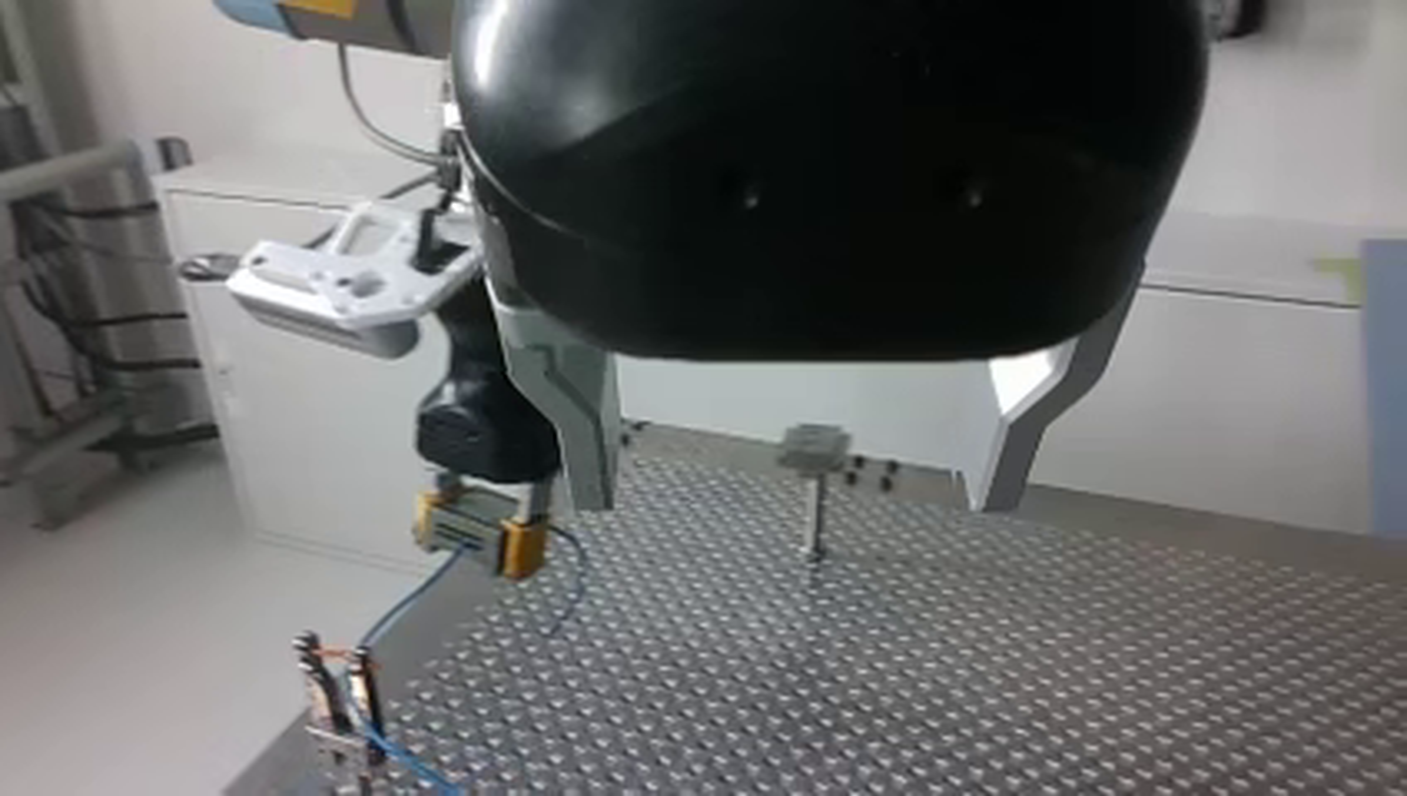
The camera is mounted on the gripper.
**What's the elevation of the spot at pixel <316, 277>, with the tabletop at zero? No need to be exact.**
It's 313mm up.

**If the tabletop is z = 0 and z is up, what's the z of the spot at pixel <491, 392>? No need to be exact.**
It's 245mm up.

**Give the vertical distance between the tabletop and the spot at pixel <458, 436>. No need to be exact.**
Its height is 225mm.

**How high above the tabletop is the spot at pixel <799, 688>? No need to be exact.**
It's 0mm up.

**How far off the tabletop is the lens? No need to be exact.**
It's 461mm up.

